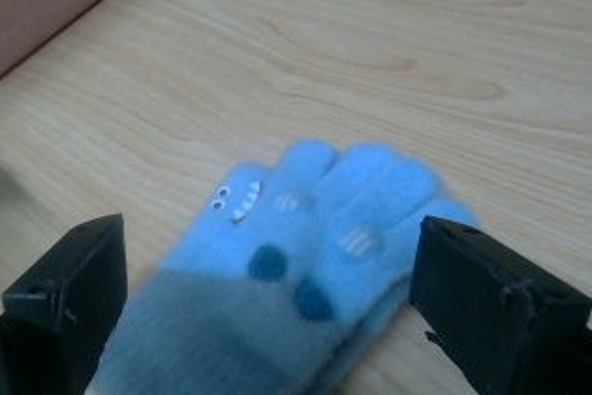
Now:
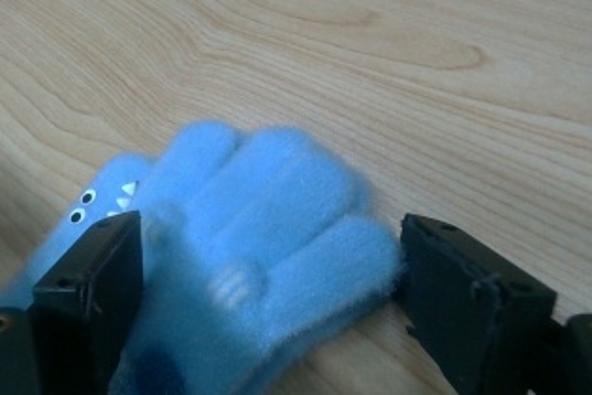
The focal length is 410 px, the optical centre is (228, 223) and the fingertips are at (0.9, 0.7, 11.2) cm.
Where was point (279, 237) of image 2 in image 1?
[386, 213]
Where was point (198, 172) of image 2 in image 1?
[311, 173]
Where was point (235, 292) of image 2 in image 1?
[362, 245]
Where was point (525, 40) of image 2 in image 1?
[530, 77]
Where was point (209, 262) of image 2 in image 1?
[337, 227]
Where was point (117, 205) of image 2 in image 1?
[248, 198]
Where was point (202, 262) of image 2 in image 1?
[330, 227]
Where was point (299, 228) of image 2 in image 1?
[401, 207]
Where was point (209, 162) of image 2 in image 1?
[318, 166]
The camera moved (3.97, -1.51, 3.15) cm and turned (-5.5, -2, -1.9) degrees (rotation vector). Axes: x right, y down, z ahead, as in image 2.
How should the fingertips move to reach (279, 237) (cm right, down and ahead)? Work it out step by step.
Match in image 1: (386, 213)
Lens distortion: small
Without the rotation = (386, 213) rotated by (5.5, 2, 1.9) degrees = (405, 179)
Shift in x = 405 - 279 = 126 px
Pixels from centre = 405 - 228 = 177 px
Depth = (focal length * move right - pixels from centre * move ahead) / shift = (410 * 3.97 - 177 * 3.15) / 126 = (1627.7 - 557.55) / 126 = 1070.15 / 126 = 8.5 cm
Right of the camera = (x - centre x) * depth / focal length = (279 - 228) * 8.5 / 410 = 1.1 cm
Down from the camera = (y - centre y) * depth / focal length = (237 - 223) * 8.5 / 410 = 0.3 cm
From the fingertips = (right, down, depth) - fingertips = (1.1, 0.3, 8.5) - (0.9, 0.7, 11.2) = (0.2, -0.4, -2.7) cm
Between the fingers? maybe
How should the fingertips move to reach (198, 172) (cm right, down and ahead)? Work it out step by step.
Match in image 1: (311, 173)
Lens distortion: small
Without the rotation = (311, 173) rotated by (5.5, 2, 1.9) degrees = (330, 135)
Shift in x = 330 - 198 = 132 px
Pixels from centre = 330 - 228 = 102 px
Depth = (focal length * move right - pixels from centre * move ahead) / shift = (410 * 3.97 - 102 * 3.15) / 132 = (1627.7 - 321.3) / 132 = 1306.4 / 132 = 9.9 cm
Right of the camera = (x - centre x) * depth / focal length = (198 - 228) * 9.9 / 410 = -0.7 cm
Down from the camera = (y - centre y) * depth / focal length = (172 - 223) * 9.9 / 410 = -1.2 cm
From the fingertips = (right, down, depth) - fingertips = (-0.7, -1.2, 9.9) - (0.9, 0.7, 11.2) = (-1.6, -1.9, -1.3) cm
Between the fingers? no
